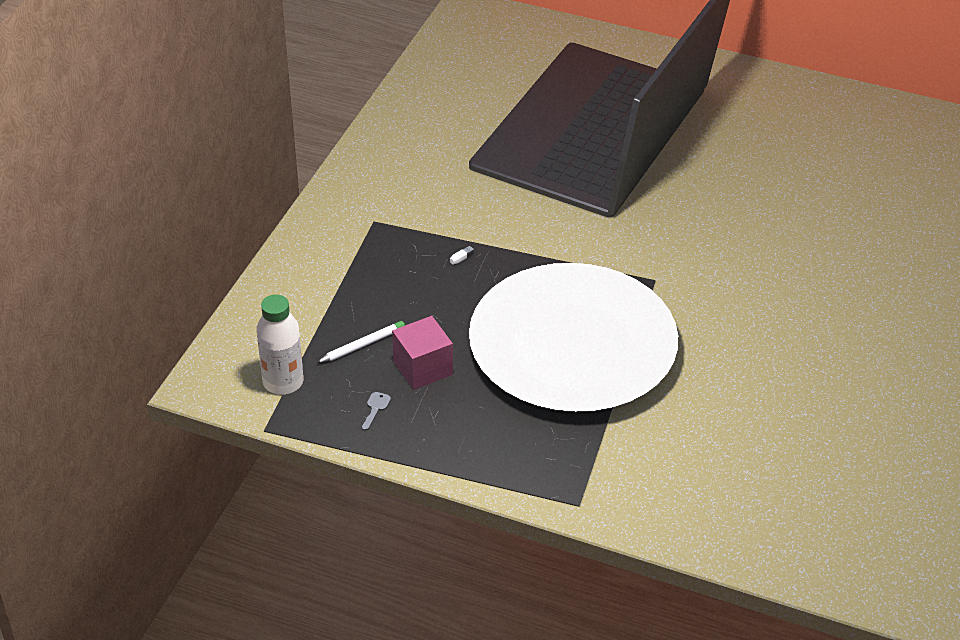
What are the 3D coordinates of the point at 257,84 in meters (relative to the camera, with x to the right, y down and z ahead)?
(-0.346, -0.366, 2.700)

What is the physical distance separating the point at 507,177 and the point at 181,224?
0.604m

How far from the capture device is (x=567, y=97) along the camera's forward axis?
2.328 m

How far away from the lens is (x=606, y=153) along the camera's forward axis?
2243 millimetres

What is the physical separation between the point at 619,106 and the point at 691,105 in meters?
0.096

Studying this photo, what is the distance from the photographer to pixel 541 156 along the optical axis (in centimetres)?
223.9

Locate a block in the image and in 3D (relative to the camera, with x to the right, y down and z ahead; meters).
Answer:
(422, 352), at (-0.064, 0.036, 1.930)

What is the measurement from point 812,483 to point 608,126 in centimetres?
62.7

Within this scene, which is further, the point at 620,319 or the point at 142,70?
the point at 142,70

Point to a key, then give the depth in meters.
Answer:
(376,406), 1.936 meters

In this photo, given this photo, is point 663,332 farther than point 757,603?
Yes

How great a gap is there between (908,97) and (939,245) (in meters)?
0.299

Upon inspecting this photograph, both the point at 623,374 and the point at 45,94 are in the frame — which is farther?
the point at 45,94

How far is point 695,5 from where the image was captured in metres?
2.398

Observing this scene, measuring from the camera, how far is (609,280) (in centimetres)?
206.2

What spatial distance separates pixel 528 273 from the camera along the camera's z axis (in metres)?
2.064

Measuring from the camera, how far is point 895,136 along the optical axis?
2293mm

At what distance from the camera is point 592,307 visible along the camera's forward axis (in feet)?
6.725

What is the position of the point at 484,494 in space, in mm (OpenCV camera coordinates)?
(5, 186, 1854)
